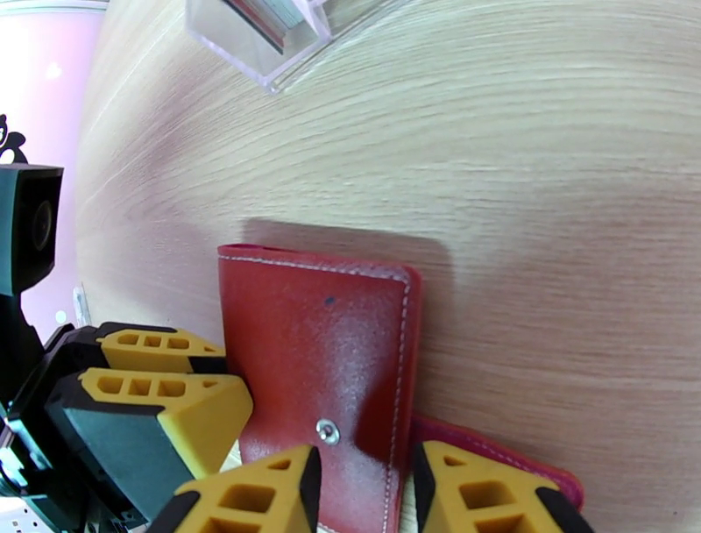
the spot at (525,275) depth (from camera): 8 cm
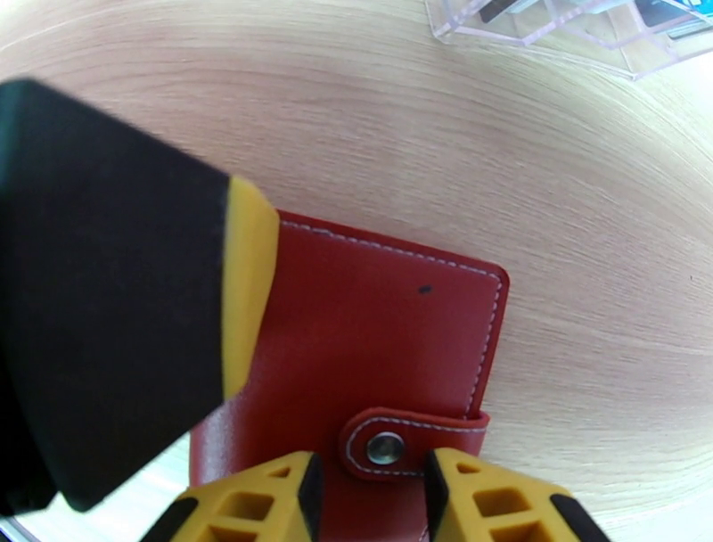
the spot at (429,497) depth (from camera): 9 cm
